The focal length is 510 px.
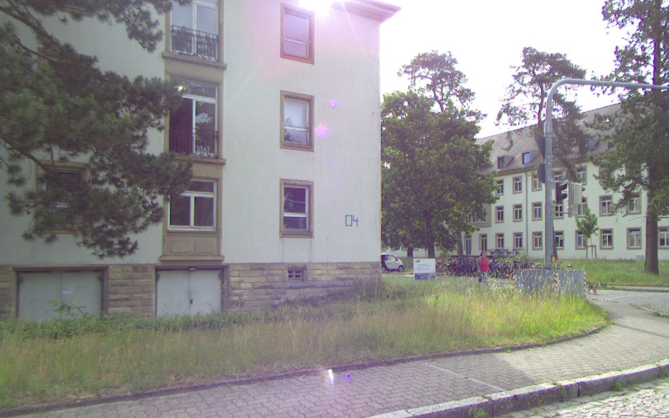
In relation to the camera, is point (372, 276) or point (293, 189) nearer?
point (372, 276)

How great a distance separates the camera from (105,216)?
10272 mm

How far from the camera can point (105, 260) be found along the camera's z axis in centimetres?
1695

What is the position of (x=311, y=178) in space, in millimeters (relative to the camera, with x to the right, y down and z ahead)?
(-966, -1192, 21100)

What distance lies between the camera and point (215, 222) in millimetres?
18962

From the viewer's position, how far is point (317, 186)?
836 inches

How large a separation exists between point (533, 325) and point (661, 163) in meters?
22.7

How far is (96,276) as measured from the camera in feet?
56.2

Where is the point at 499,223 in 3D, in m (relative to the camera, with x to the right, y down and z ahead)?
(22.02, 1.87, 67.57)

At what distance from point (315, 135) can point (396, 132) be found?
1379 centimetres

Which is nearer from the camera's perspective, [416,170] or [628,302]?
[628,302]

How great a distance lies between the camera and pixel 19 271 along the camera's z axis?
16.0 metres

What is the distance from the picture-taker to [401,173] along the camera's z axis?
36.2 meters

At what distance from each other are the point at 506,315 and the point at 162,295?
13.3m

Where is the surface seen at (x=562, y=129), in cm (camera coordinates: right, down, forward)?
(2213, -734, 4941)

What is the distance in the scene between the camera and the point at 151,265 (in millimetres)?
17908

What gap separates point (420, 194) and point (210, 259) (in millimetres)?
19155

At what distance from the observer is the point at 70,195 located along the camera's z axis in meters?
10.1

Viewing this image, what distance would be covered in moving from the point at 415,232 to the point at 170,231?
21.6 meters

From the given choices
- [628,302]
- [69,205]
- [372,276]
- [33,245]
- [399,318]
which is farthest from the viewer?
[372,276]

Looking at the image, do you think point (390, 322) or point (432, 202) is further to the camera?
point (432, 202)

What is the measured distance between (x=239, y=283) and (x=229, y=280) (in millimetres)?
413

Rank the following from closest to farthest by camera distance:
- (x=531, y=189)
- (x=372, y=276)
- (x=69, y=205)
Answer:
(x=69, y=205) → (x=372, y=276) → (x=531, y=189)
